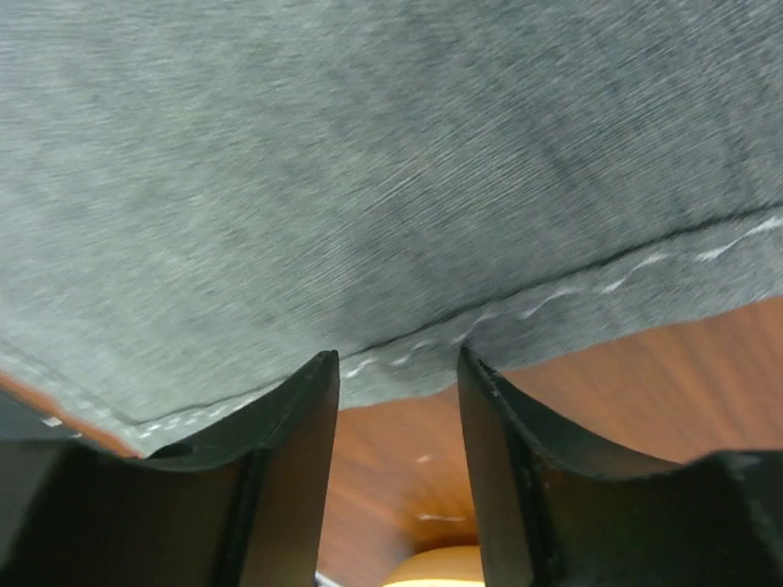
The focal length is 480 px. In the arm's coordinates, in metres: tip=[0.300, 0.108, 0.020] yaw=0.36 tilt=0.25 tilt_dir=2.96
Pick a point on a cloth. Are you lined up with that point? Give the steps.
Cloth: pixel (248, 186)
Going straight down, the gripper lands at: (404, 332)
Gap right in the picture ≈ -0.043 m
Gap up in the picture ≈ 0.049 m
Picture right, in the arm's axes = (cos(yaw), sin(yaw)) = (cos(0.36), sin(0.36)) = (0.936, 0.352)
Picture up, in the arm's axes = (-sin(yaw), cos(yaw)) = (-0.352, 0.936)
Move = gap right * picture right + gap up * picture up = -0.043 * (0.936, 0.352) + 0.049 * (-0.352, 0.936) = (-0.057, 0.031) m
Goal = tip + move = (0.300, 0.108) + (-0.057, 0.031) = (0.243, 0.139) m
Distance to move = sqrt((-0.057)^2 + 0.031^2) = 0.065 m
Lined up (within 0.02 m)? 0.065 >= 0.02, so no
